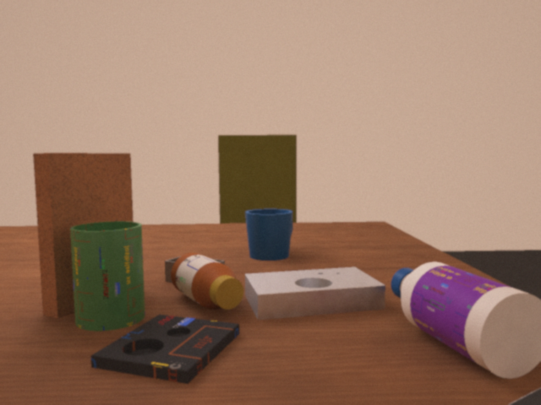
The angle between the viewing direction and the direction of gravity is 84°.
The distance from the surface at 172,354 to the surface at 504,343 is 231 millimetres.
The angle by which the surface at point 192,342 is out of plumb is 90°.
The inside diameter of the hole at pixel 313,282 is 38 millimetres.
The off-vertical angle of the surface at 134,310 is 0°.
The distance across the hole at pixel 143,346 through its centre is 31 millimetres.
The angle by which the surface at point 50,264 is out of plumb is 0°.
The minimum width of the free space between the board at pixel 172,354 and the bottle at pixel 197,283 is 26 millimetres.
